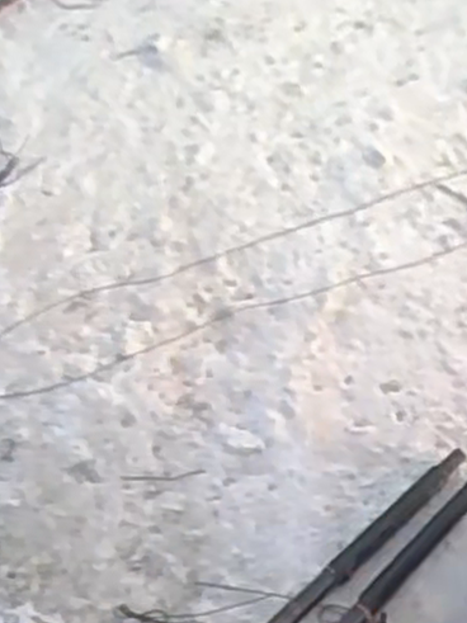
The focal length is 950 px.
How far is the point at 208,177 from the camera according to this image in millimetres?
690

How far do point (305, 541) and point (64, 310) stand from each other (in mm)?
218

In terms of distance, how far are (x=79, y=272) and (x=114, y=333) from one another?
0.054 metres

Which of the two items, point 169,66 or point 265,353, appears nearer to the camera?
point 265,353

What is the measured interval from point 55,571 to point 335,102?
1.344 feet

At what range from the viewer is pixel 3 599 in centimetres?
50.5

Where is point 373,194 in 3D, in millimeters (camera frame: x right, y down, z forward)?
(97, -79, 681)

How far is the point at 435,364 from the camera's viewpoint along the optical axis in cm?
61.3

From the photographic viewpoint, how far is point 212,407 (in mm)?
587

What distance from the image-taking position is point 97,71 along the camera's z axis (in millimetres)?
750

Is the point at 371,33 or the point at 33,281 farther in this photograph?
the point at 371,33

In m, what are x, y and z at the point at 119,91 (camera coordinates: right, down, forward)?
(-0.086, -0.163, 0.738)

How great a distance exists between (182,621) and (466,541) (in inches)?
6.58

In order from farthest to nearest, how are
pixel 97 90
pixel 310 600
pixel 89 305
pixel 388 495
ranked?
pixel 97 90 > pixel 89 305 > pixel 388 495 > pixel 310 600

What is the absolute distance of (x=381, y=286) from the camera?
642mm

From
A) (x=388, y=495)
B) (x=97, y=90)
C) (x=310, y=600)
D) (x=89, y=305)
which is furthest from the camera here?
(x=97, y=90)

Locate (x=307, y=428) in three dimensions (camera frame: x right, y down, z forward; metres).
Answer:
(0.045, 0.071, 0.578)

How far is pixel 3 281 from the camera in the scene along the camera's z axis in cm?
63.2

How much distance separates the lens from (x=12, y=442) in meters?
0.565

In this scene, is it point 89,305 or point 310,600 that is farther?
point 89,305

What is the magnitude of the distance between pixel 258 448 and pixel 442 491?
0.110 metres

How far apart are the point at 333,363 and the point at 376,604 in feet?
0.527

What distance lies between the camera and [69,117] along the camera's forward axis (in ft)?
2.379
